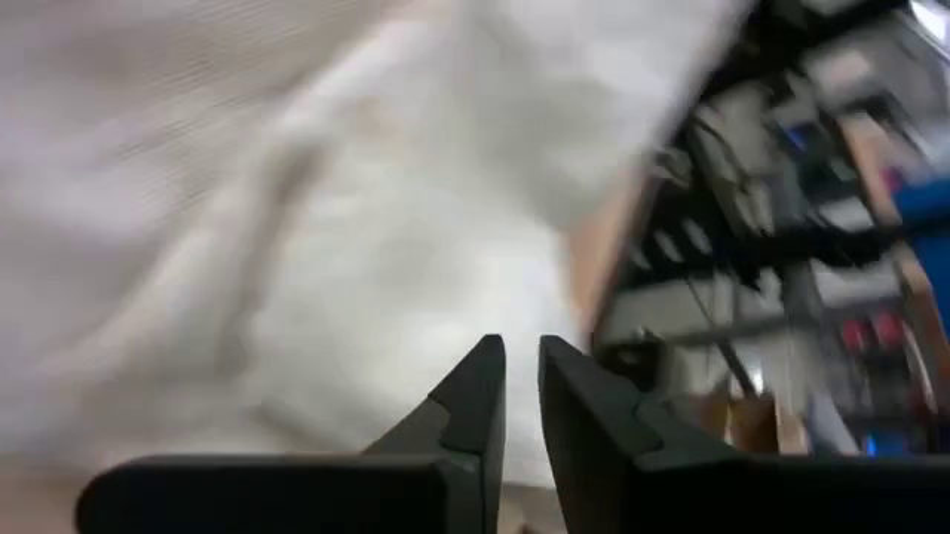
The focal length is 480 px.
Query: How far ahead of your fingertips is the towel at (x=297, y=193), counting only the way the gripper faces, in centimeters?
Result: That'd be 5.8 centimeters.
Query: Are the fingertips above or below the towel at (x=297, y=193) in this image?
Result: The fingertips appear below the towel at (x=297, y=193) in the image.
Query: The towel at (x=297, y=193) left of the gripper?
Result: Yes.
